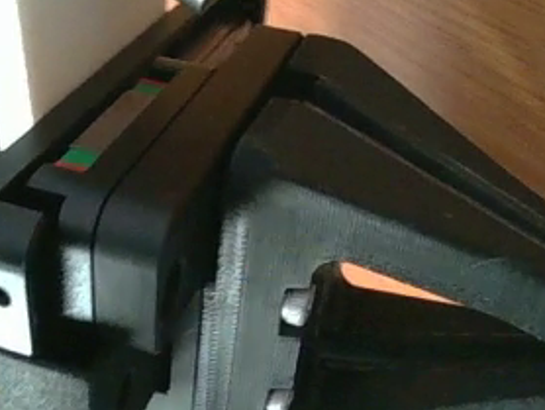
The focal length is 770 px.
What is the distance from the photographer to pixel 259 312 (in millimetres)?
113

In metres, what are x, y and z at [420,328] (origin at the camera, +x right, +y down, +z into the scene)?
(0.027, 0.023, 0.143)

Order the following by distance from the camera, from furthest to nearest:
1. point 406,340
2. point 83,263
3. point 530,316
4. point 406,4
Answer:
point 406,4, point 406,340, point 530,316, point 83,263

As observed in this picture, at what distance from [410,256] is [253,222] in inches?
0.85

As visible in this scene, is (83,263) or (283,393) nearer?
(83,263)

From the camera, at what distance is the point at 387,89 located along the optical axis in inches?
5.15

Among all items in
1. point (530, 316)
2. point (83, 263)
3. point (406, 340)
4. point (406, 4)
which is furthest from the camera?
point (406, 4)

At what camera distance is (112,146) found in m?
0.099

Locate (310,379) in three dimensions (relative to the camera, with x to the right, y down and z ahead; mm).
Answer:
(6, 31, 136)

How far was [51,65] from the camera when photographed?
104mm

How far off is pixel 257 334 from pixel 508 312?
36mm

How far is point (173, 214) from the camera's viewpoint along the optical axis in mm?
89

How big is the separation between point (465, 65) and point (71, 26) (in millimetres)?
87

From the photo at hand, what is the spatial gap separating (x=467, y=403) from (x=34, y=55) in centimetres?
8.5

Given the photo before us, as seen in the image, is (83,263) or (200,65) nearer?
(83,263)

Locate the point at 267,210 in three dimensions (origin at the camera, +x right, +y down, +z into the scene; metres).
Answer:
(-0.001, 0.001, 0.104)

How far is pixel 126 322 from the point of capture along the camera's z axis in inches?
3.70

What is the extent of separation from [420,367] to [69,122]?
0.073 meters

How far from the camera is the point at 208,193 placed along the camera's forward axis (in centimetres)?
9.9

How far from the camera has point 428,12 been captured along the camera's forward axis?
167 millimetres

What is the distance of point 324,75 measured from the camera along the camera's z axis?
0.126 m
